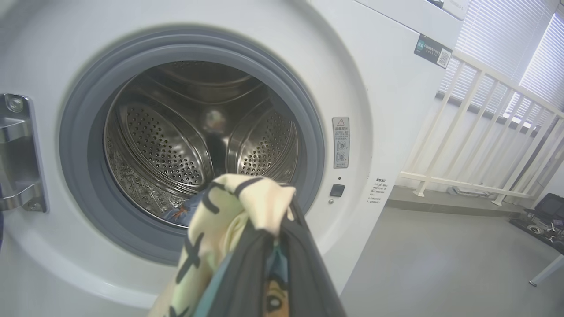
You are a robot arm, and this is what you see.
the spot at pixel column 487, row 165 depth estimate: 1450 millimeters
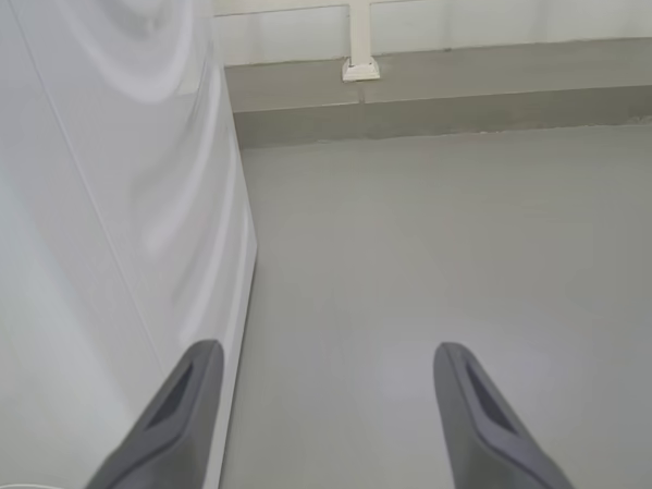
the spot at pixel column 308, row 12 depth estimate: 974 millimeters
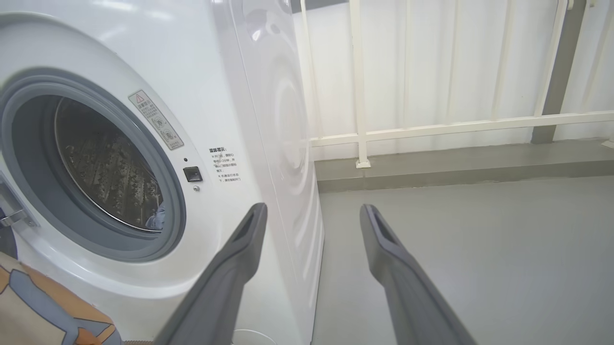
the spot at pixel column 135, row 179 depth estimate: 619 millimeters
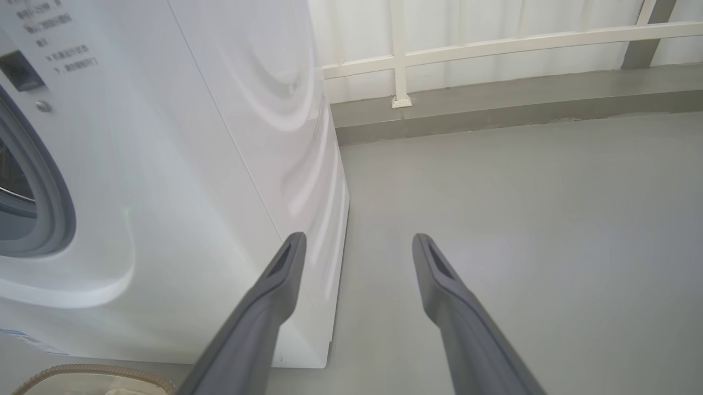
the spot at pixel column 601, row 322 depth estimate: 378 millimeters
